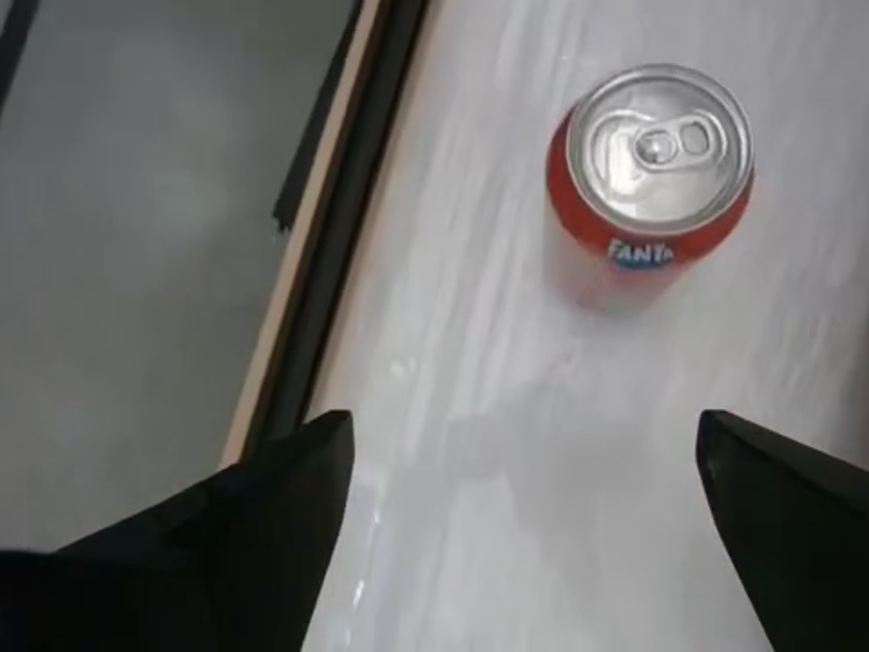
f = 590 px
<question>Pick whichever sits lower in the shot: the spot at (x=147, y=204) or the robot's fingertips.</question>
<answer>the robot's fingertips</answer>
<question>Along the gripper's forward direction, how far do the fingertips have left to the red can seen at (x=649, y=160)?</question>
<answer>~0.082m</answer>
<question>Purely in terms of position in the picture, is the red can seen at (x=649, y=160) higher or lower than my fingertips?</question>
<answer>higher</answer>
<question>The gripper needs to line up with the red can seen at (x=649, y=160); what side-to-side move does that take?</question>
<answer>right: 0.043m</answer>
